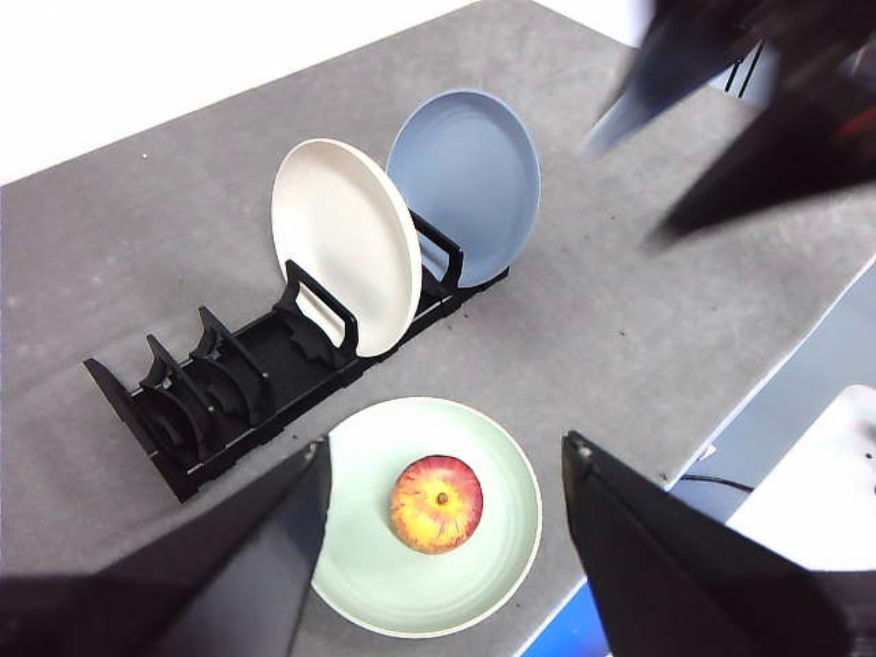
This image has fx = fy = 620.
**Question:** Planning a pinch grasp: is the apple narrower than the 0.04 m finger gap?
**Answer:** no

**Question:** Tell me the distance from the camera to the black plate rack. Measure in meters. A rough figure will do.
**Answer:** roughly 0.55 m

